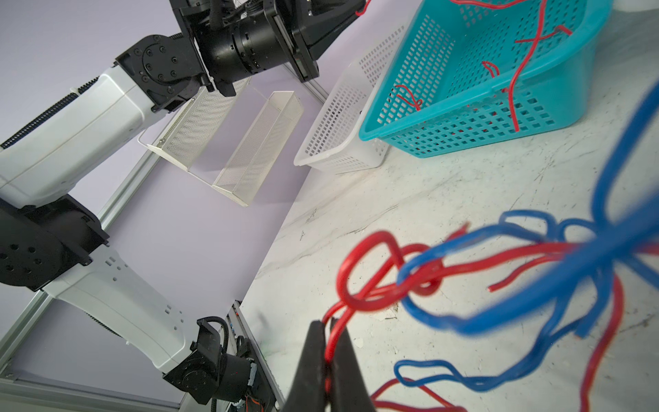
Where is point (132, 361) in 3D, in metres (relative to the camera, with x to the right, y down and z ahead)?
(-0.494, 0.388, 0.591)

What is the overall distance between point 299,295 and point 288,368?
4.56 inches

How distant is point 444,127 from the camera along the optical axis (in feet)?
0.924

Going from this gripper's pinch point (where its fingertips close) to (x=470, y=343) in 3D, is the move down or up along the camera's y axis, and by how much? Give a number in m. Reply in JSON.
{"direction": "down", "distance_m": 0.071}

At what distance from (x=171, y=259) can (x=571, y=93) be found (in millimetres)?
807

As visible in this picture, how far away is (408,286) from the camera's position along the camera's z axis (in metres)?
0.071

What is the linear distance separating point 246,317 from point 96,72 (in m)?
0.681

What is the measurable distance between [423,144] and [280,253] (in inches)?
17.90

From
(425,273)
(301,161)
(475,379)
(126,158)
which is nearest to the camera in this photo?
(425,273)

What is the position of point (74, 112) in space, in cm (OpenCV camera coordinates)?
(-27.5, -9.0, 25.4)

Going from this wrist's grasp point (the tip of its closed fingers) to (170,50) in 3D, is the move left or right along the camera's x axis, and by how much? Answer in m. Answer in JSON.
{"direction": "left", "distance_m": 0.173}

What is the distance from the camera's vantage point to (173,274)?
2.093ft

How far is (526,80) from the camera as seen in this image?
18.8 cm

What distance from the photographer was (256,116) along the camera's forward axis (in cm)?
74.6

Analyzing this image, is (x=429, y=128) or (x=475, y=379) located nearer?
(x=475, y=379)

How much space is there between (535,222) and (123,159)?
0.811 metres

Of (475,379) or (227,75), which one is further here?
(227,75)

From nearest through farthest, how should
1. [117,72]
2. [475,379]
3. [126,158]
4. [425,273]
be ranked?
[425,273]
[475,379]
[117,72]
[126,158]

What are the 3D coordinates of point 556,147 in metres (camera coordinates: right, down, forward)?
(0.235, -0.049, 0.235)

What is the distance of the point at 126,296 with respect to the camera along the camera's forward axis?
31.1 centimetres

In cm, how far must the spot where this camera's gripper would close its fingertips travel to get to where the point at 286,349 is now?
37.7

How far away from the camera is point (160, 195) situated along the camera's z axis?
62.2 cm

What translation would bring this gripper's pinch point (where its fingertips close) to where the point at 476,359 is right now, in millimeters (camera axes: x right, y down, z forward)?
(131, 79, 105)

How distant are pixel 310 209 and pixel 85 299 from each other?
43.9 centimetres

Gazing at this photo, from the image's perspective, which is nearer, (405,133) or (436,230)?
(436,230)

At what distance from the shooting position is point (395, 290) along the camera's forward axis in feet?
0.234

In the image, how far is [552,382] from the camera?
16.2cm
